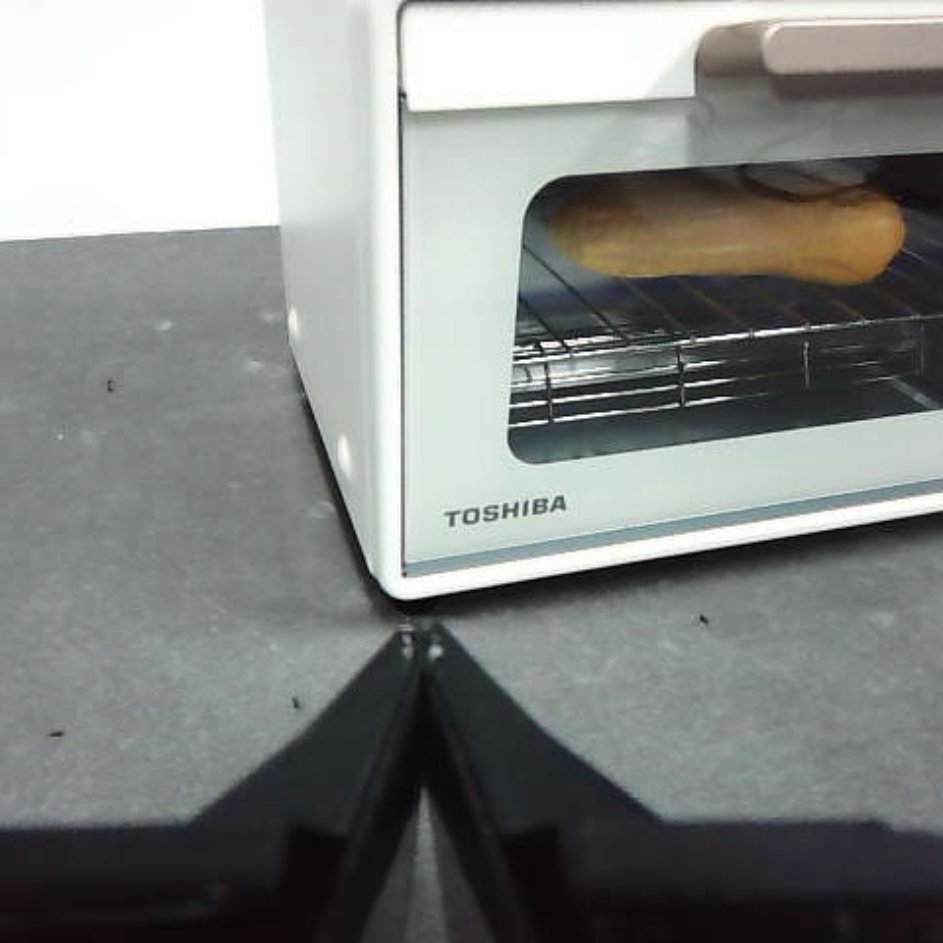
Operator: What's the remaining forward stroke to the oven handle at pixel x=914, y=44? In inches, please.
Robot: 5.4in
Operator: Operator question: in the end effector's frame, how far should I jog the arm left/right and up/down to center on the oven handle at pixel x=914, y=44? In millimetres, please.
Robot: 120mm to the right, 93mm up
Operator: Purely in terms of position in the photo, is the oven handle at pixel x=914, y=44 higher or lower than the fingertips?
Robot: higher
